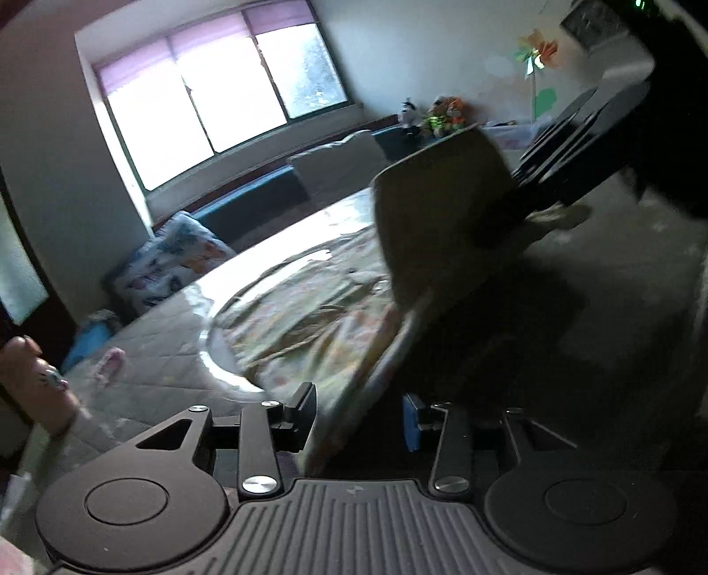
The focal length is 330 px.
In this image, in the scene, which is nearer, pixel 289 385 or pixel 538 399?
pixel 538 399

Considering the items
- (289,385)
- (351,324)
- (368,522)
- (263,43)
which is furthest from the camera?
(263,43)

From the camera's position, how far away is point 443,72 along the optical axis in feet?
5.71

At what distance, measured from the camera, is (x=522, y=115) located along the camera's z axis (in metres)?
1.49

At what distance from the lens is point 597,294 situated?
0.665 ft

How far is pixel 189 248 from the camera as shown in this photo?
1547mm

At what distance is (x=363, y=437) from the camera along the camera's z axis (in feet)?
0.59

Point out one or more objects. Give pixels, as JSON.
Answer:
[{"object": "tan cuff", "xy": [443, 212]}]

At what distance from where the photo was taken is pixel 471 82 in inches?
64.04

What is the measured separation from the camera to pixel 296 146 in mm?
2503

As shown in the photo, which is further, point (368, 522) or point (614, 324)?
point (614, 324)

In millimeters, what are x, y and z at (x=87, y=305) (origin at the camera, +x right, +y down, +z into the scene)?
(-1704, -28, 1553)

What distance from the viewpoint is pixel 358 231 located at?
0.49 m

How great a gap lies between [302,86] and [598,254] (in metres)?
3.07

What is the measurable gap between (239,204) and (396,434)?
74.89 inches

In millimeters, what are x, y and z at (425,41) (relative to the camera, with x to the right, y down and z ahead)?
(462, -1836, 1649)

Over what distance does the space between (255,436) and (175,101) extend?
3000mm

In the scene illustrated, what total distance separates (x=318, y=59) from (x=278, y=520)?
11.115 feet
